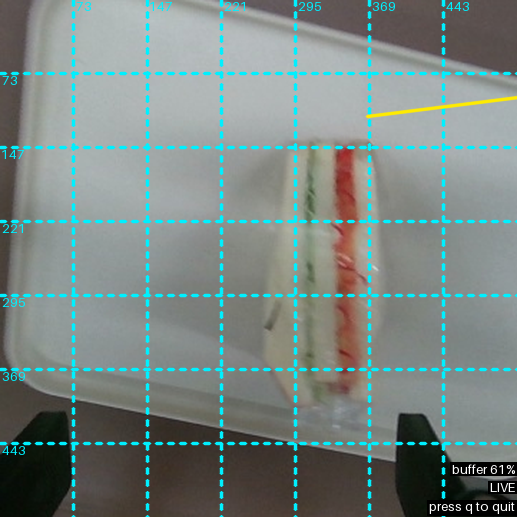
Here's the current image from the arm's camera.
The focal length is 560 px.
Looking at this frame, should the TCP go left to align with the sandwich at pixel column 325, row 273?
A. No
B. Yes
A.
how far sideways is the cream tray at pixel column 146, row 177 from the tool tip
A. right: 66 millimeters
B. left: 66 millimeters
B.
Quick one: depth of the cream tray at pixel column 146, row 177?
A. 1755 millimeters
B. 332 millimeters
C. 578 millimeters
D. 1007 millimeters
B.
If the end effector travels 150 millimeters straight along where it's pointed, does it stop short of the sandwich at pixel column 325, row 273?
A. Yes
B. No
B.
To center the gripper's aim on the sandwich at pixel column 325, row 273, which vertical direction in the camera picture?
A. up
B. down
A.
